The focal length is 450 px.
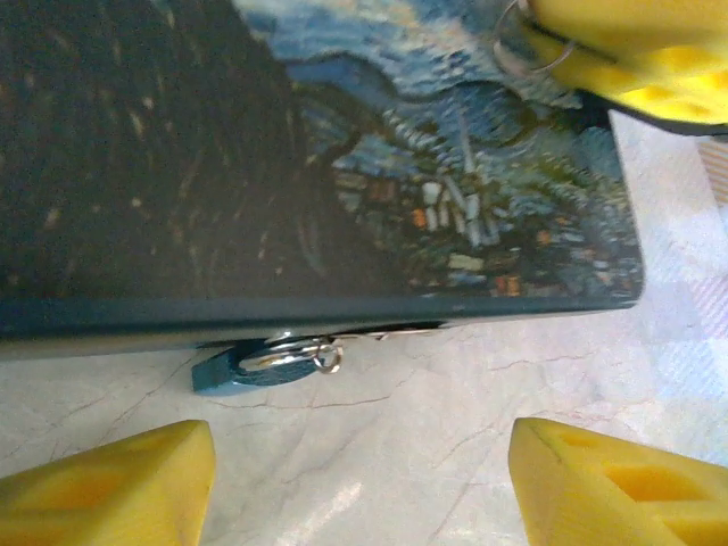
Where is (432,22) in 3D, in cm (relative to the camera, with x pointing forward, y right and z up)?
(7.7, 1.3, 4.4)

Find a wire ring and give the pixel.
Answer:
(512, 39)

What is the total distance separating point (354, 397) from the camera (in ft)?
0.47

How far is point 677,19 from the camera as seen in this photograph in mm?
70

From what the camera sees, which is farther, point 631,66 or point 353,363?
point 353,363

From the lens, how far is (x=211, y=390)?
0.11 meters

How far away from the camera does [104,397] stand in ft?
0.33

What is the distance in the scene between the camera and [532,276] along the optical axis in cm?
8.1

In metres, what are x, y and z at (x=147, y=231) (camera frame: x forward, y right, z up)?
(0.044, -0.021, 0.004)

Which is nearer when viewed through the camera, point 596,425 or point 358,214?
point 358,214

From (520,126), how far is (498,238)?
28 mm

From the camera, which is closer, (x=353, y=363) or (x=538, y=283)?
(x=538, y=283)

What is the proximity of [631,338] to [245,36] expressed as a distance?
307 millimetres

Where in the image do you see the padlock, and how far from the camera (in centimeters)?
(245, 366), 10.1 centimeters

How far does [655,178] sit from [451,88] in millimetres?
403

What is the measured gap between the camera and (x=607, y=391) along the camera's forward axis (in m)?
0.25

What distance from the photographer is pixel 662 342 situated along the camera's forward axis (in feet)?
1.03

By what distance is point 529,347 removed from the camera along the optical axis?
0.21 meters

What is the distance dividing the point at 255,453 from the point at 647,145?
432 millimetres
